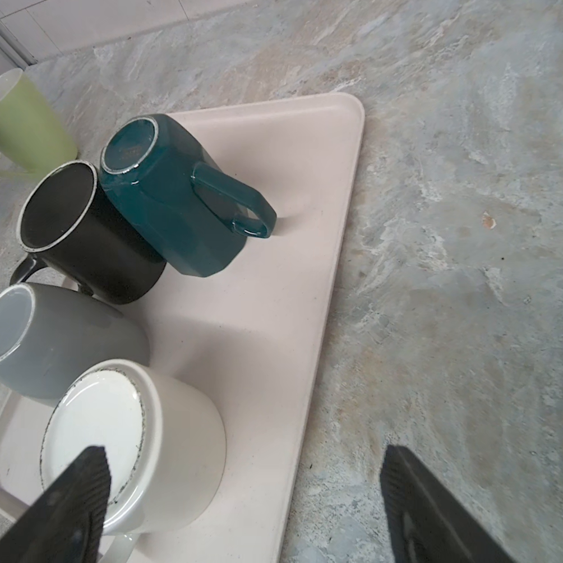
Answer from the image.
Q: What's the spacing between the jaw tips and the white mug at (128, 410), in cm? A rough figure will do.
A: That's about 13 cm.
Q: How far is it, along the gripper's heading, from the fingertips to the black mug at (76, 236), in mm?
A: 190 mm from the fingertips.
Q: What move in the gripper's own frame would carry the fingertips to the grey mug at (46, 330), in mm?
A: Shift 130 mm left, 67 mm down and 133 mm forward.
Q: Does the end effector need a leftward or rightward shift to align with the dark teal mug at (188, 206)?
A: Left, judging by the image.
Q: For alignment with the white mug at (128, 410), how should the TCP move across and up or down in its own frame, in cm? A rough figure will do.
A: Go 6 cm left and 8 cm down.
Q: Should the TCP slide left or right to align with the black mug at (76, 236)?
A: Should be left.
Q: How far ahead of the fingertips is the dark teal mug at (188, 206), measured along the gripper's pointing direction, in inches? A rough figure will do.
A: About 8 in along the axis.
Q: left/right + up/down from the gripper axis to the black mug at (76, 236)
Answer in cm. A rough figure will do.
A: Move 13 cm left and 3 cm down.
